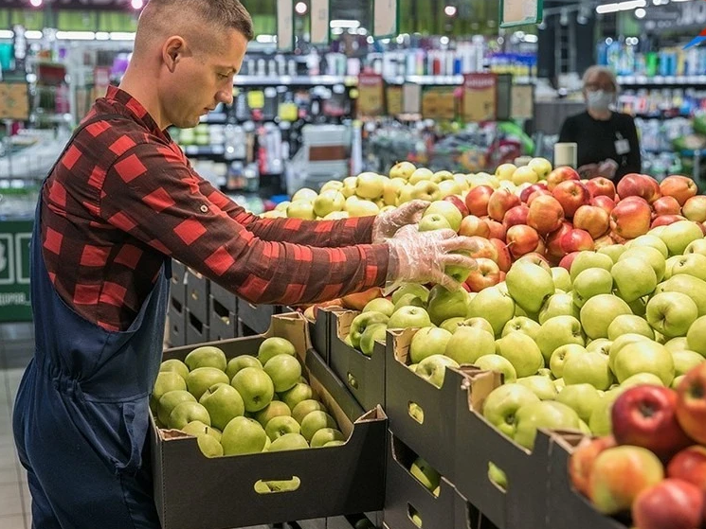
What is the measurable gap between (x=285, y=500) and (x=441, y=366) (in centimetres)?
46

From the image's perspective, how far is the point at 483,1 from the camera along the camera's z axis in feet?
41.4

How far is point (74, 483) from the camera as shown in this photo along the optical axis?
2280 mm

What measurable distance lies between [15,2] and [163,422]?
954 cm

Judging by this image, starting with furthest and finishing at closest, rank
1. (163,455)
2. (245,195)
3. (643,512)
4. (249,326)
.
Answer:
(245,195), (249,326), (163,455), (643,512)

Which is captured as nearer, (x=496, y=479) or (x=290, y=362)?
(x=496, y=479)

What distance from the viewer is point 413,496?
2148 millimetres

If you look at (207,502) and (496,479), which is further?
(207,502)

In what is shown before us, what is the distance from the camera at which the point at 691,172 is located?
9.97 meters

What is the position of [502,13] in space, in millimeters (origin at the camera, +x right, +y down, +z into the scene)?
(521, -873, 3570)

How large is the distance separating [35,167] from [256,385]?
19.6 feet

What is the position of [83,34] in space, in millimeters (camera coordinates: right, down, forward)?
(-3244, -2776, 12308)

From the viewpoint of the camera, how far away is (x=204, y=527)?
7.15 feet

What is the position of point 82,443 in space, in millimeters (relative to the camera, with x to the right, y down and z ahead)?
(-599, 397, 2260)

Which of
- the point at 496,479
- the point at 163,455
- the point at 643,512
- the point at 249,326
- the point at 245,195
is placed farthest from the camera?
the point at 245,195

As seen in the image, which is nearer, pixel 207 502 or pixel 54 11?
pixel 207 502

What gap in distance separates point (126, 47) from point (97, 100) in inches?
290

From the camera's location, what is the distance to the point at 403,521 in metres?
2.21

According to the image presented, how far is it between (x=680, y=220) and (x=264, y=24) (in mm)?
10932

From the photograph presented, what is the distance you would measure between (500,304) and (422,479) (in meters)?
0.46

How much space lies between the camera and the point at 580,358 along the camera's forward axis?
1.98m

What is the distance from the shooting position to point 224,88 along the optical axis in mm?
2385

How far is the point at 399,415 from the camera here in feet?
7.32
